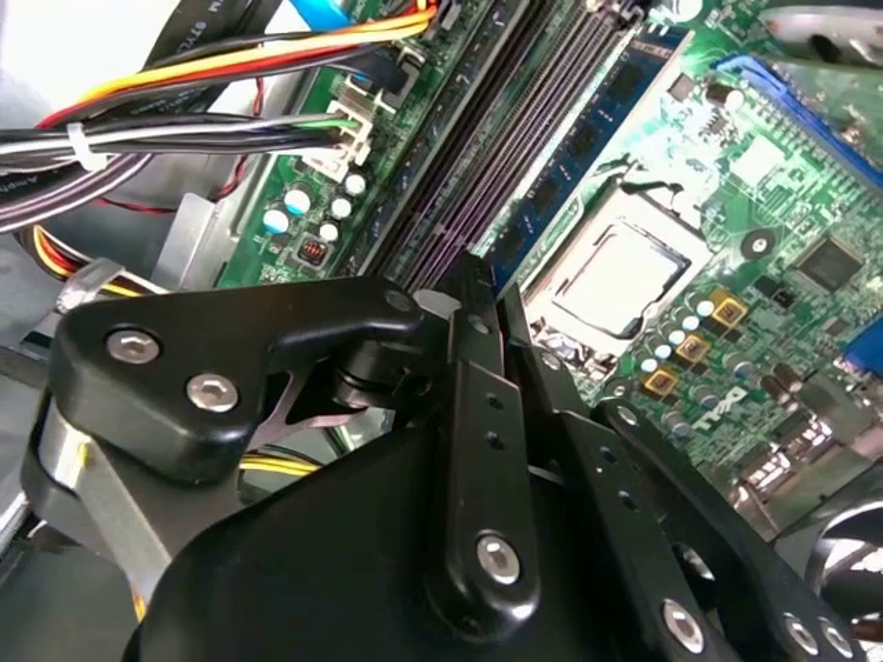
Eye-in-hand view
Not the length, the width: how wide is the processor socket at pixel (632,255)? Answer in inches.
2.1

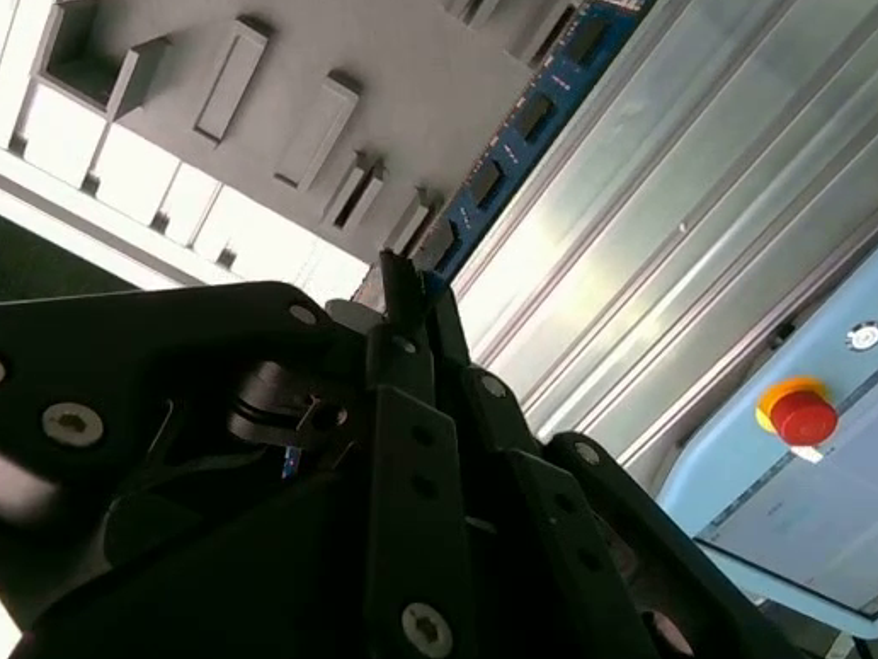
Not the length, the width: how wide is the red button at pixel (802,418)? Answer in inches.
1.1

